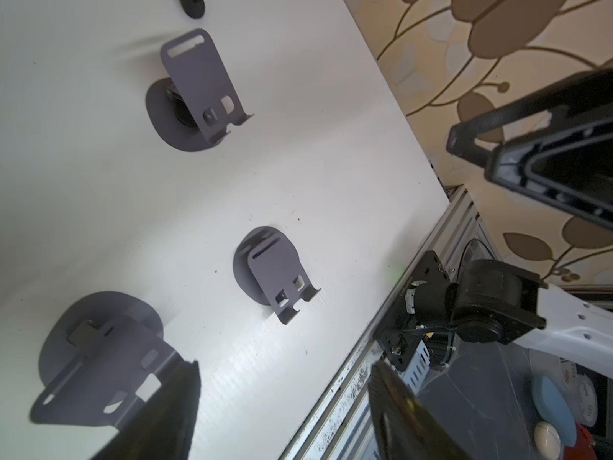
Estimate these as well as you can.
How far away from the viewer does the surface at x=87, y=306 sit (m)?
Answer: 0.203
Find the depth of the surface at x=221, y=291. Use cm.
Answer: 26.7
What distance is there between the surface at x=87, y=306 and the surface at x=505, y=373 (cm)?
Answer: 69.7
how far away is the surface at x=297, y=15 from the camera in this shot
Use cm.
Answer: 40.6
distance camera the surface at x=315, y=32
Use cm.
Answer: 42.1
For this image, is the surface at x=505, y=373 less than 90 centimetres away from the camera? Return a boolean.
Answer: true
